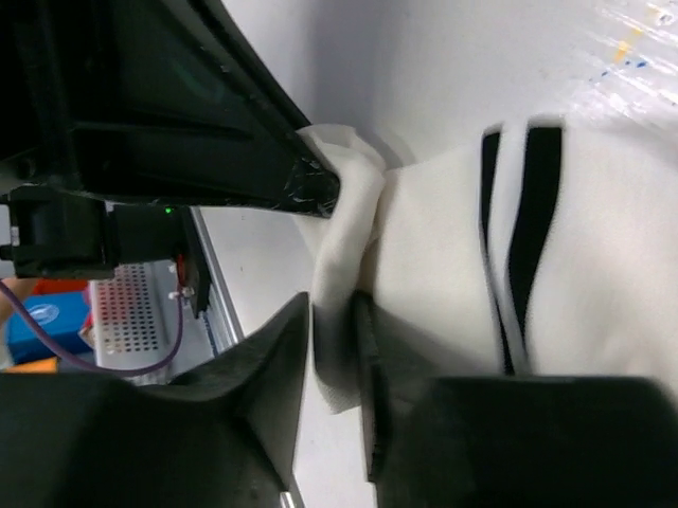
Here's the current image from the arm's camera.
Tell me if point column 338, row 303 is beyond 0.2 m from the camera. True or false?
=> False.
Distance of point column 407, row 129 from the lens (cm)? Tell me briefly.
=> The z-distance from the camera to point column 407, row 129 is 12.5 cm.
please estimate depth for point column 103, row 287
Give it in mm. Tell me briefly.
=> Measured from the camera, point column 103, row 287 is 730 mm away.
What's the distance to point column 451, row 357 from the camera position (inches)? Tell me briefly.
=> Point column 451, row 357 appears at a camera distance of 4.6 in.
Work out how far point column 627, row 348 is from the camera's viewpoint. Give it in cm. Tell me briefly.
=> Point column 627, row 348 appears at a camera distance of 7.8 cm.
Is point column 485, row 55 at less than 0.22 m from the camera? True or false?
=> True.
